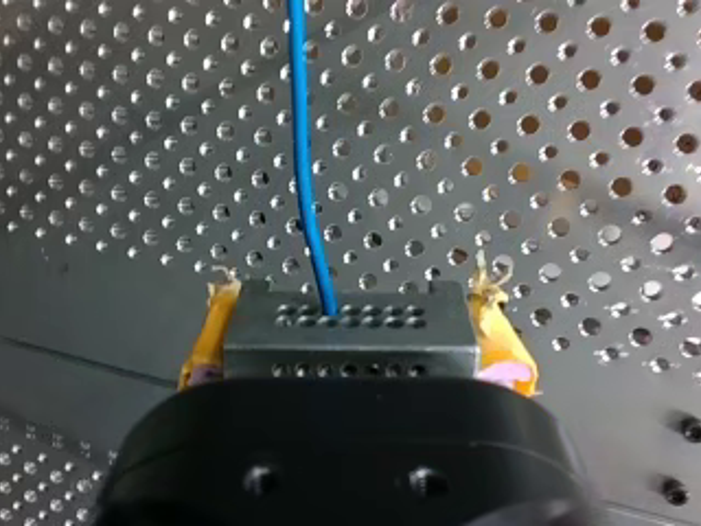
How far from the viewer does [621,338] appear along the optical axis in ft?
0.920

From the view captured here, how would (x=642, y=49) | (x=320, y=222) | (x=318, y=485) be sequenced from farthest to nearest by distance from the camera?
(x=320, y=222) > (x=642, y=49) > (x=318, y=485)

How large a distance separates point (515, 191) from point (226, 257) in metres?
0.146

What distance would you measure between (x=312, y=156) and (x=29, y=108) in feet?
0.533

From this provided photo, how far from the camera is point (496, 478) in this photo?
7.4 centimetres

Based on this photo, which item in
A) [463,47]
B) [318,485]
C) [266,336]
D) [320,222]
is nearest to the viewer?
[318,485]

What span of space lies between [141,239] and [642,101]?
24.7cm

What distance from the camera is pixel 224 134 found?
32.3cm

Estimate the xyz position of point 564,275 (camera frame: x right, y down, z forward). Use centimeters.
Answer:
(9.2, 0.5, 28.3)

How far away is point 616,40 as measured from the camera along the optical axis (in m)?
0.259

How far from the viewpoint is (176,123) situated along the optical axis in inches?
12.84

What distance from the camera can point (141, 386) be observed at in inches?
14.39

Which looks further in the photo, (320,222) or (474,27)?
(320,222)

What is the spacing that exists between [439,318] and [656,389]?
204 millimetres

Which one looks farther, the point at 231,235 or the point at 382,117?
the point at 231,235

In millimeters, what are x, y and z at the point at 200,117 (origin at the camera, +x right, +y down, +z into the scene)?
(-73, -71, 322)

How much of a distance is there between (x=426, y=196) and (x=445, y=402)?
8.48 inches

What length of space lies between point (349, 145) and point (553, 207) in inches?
3.71

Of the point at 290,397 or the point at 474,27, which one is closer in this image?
the point at 290,397

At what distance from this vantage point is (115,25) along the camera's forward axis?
12.84 inches

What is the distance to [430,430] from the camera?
81mm

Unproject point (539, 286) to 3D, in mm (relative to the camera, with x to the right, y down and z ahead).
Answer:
(83, 10, 287)

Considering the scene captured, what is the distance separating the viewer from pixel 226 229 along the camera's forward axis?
1.080 feet
